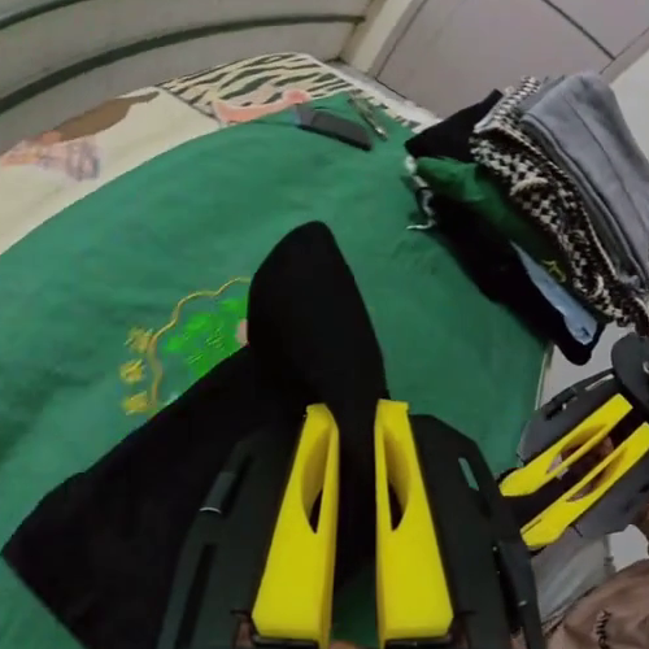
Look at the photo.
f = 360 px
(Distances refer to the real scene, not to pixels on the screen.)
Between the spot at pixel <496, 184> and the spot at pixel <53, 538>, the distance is 83 cm.
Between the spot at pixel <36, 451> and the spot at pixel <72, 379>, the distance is 9 cm.
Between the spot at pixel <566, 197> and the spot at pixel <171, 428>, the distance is 71 cm.
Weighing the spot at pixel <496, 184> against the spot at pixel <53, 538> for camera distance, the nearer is the spot at pixel <53, 538>.
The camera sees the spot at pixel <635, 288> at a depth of 56 cm.
